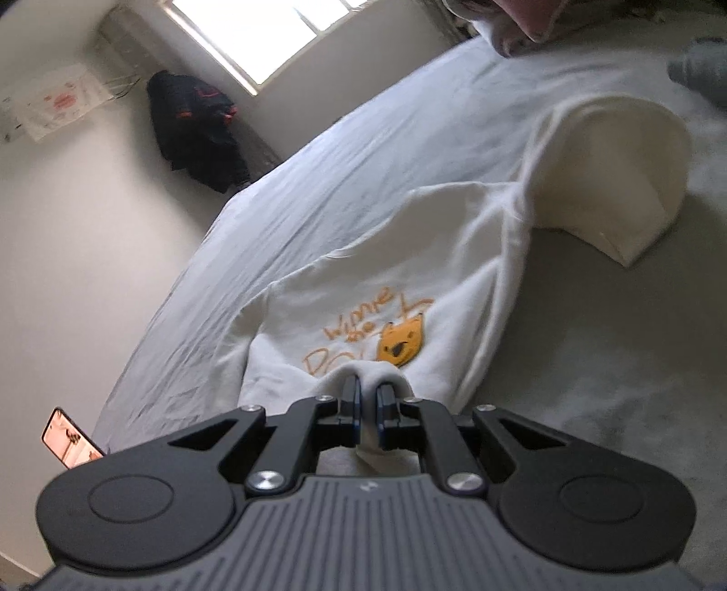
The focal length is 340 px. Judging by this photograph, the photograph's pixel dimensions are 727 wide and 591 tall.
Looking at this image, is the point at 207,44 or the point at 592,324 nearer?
the point at 592,324

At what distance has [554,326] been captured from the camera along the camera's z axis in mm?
169

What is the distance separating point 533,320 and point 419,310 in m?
0.093

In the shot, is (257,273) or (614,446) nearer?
(614,446)

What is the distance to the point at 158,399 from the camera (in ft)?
1.769

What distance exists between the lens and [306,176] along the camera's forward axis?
85.3cm

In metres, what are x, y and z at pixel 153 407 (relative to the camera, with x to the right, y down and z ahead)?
(-0.414, 0.204, 0.536)

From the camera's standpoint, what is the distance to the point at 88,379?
1218mm

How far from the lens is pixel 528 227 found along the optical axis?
7.42 inches

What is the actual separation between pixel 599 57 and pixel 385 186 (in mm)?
400

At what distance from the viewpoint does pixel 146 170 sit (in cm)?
182.8

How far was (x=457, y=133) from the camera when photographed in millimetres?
424

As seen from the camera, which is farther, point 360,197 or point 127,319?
point 127,319

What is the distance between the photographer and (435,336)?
213 mm

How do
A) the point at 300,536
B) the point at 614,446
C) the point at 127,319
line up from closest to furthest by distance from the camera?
the point at 300,536, the point at 614,446, the point at 127,319

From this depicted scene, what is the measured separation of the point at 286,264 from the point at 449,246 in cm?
30.6

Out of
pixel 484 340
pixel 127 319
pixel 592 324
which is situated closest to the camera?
pixel 592 324

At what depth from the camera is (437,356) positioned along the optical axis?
0.651 feet

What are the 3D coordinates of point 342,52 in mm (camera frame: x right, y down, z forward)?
(-163, -1666, 1796)

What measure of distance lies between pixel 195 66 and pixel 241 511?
2.846m

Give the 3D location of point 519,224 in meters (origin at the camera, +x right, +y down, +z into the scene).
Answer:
(0.094, -0.048, 0.190)

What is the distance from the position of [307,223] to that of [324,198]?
0.226ft

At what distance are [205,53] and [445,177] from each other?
2559 millimetres
